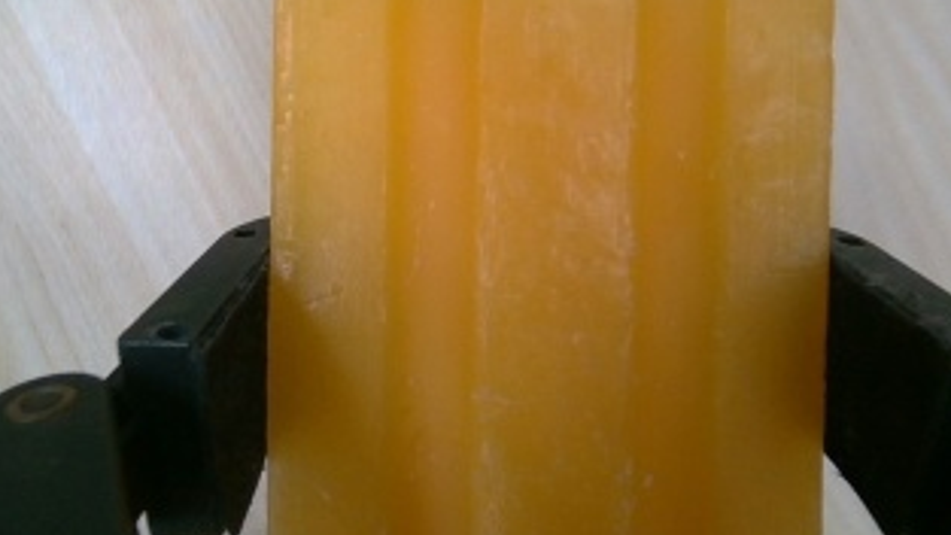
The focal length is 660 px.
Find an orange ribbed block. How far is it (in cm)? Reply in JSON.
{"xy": [554, 235], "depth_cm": 7.5}
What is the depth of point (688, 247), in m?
0.07
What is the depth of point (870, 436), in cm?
7.3
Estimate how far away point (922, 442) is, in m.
0.07
